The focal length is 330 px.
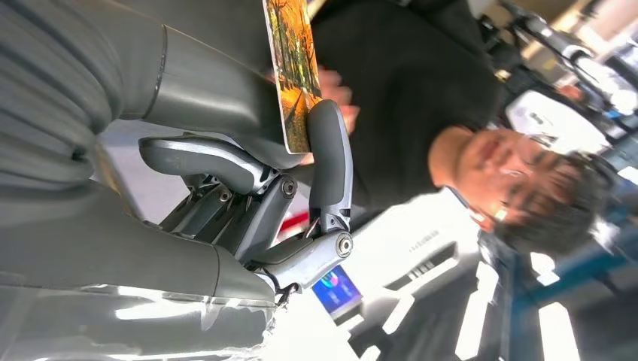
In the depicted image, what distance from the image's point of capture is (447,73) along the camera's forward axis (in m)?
0.647

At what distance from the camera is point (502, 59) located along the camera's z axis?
4.695ft

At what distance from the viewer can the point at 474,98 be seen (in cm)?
64.9
